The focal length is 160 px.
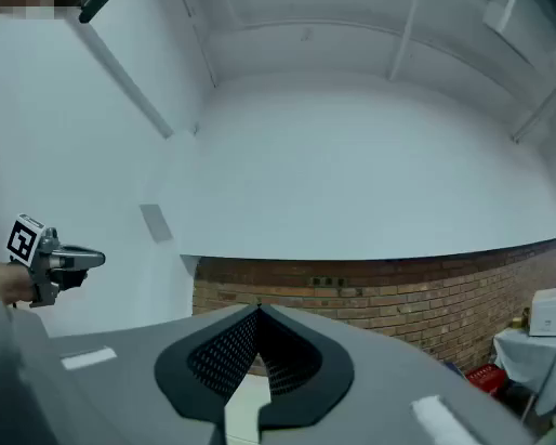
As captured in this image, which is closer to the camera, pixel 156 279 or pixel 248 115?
pixel 156 279

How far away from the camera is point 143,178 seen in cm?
70.6

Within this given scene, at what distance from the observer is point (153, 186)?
715 mm

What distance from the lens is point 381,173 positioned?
0.85 m

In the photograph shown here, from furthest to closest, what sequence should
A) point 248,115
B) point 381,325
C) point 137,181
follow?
point 248,115 > point 381,325 > point 137,181

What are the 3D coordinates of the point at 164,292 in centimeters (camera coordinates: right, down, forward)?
(-57.8, 36.4, 68.6)

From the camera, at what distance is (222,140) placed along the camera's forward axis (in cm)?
102.9

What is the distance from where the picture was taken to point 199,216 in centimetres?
86.8

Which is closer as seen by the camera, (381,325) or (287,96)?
(381,325)

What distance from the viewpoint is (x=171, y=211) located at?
76.4cm

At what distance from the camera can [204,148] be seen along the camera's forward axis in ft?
3.35

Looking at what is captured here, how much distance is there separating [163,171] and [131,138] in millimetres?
262

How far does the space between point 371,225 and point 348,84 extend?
1.25 meters

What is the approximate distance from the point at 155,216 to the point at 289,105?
1.17 m

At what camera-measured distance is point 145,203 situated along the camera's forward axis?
67.9 centimetres

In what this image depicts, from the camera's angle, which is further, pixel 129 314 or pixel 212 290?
pixel 212 290

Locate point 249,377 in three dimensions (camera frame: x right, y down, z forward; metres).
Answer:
(-0.141, 0.862, 0.690)

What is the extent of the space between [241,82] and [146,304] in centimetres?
190.6

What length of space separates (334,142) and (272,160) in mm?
408

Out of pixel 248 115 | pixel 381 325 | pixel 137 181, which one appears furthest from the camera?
pixel 248 115

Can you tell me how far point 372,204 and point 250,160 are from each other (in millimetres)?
731

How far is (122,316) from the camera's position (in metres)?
0.50

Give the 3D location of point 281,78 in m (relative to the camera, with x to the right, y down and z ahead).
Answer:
(0.061, -1.308, 1.218)
